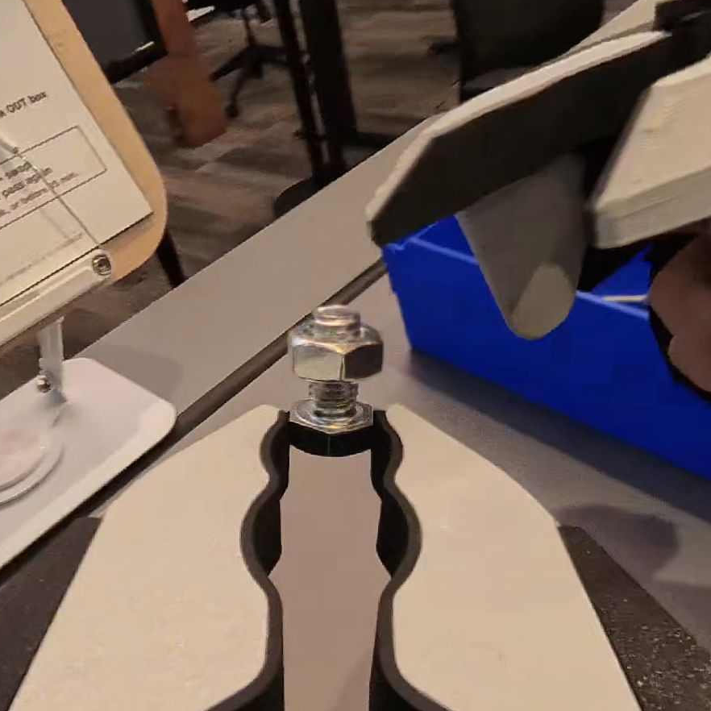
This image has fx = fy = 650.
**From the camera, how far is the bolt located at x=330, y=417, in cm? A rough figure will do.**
13

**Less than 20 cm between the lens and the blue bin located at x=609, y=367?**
No.

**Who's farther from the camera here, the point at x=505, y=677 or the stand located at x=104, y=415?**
stand located at x=104, y=415

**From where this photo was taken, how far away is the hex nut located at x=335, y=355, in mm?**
116

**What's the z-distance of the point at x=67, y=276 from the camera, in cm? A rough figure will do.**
37

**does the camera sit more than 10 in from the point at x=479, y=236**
No.

